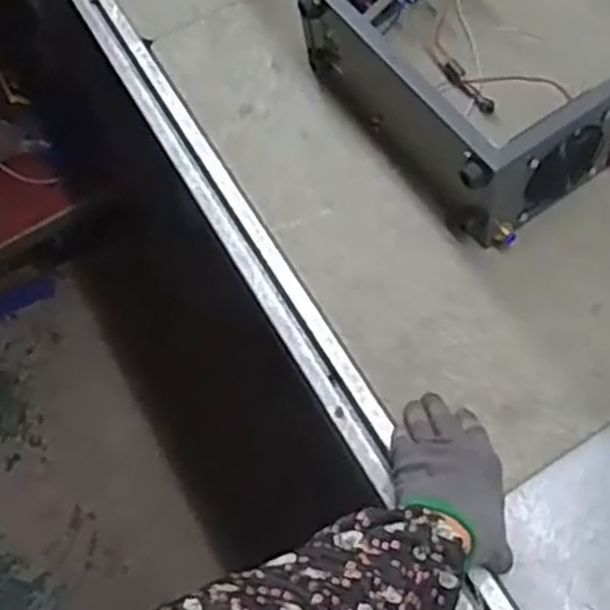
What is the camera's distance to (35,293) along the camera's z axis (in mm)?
1679

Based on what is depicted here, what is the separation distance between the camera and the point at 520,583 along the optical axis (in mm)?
632

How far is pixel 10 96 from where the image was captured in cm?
140.1

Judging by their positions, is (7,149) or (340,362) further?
(7,149)

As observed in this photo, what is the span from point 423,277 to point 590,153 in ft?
0.602

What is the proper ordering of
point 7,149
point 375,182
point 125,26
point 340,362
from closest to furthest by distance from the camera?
point 340,362 → point 375,182 → point 125,26 → point 7,149

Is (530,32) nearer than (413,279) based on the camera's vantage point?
No

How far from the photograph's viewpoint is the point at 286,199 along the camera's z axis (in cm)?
81.1

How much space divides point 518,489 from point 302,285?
0.855 feet

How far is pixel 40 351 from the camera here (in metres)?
1.616

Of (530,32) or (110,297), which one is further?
(110,297)

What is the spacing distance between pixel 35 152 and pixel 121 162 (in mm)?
137

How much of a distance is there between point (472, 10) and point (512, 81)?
0.108 metres

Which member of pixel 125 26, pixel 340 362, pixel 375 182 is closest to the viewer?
pixel 340 362

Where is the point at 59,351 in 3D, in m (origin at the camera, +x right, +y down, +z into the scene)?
(-0.447, 0.084, 1.605)

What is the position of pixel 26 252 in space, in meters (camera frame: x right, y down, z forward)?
(-0.473, -0.091, 1.491)

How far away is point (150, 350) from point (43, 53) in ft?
1.745

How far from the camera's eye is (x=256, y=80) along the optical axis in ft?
2.885

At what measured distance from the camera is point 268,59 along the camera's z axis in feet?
2.901

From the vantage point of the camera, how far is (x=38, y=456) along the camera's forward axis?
1.535 m

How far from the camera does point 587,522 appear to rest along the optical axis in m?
0.642

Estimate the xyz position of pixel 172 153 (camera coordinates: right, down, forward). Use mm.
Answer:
(-130, -151, 850)

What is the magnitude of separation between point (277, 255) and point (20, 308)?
1.012 metres
